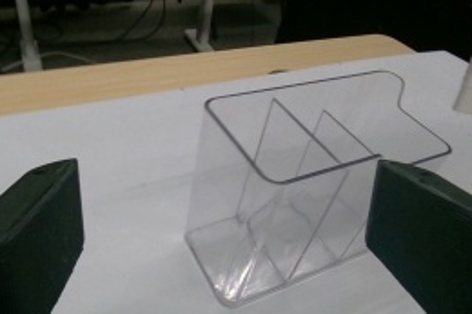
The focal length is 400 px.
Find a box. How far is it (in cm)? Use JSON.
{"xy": [309, 187], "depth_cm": 16.4}
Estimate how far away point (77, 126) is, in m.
0.324
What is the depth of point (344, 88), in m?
0.230
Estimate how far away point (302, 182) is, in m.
0.158
